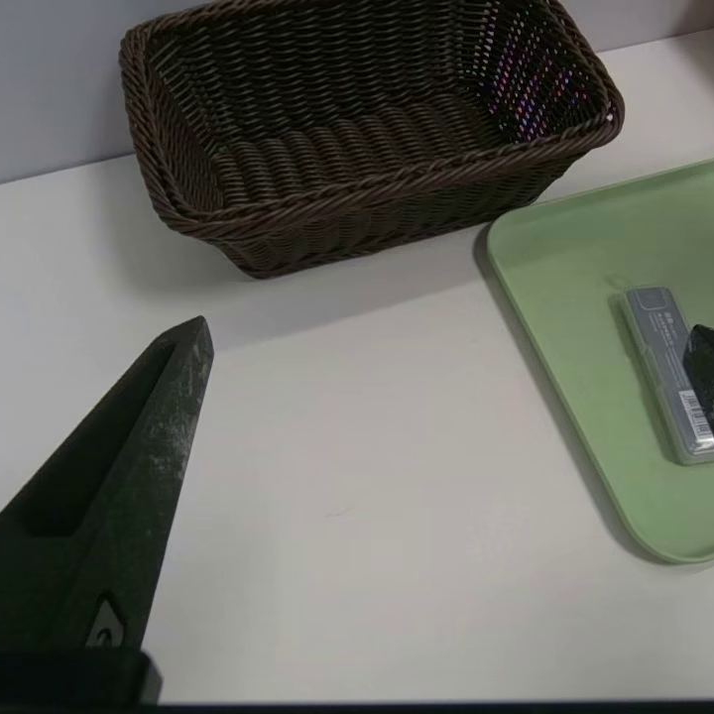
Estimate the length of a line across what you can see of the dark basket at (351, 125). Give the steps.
True span ≈ 30.3 cm
Opposite edges: (139, 163), (595, 55)
Apparent span = √((595 − 139)² + (163 − 55)²) = 469 px
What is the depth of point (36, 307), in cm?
44.8
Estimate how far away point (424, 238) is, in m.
0.474
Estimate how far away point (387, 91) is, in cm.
52.3
